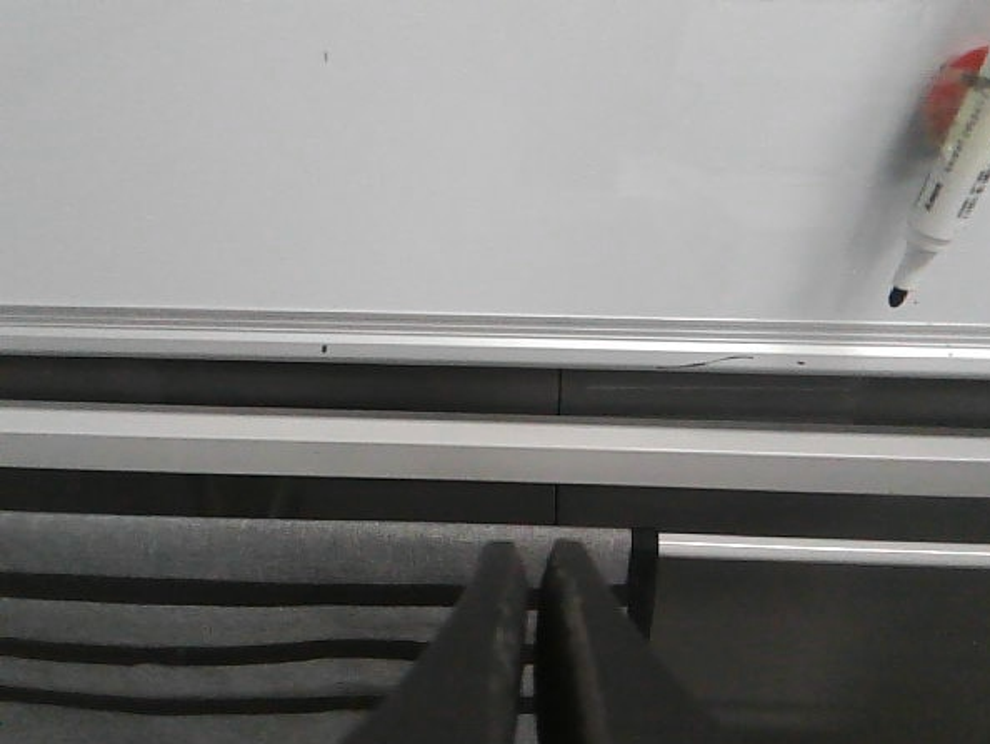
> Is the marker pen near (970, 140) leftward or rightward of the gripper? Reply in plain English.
The marker pen near (970, 140) is positioned to the gripper's right.
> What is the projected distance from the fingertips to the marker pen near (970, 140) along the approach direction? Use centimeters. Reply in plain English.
The remaining forward travel before the fingers are even with the marker pen near (970, 140) is 12.3 cm.
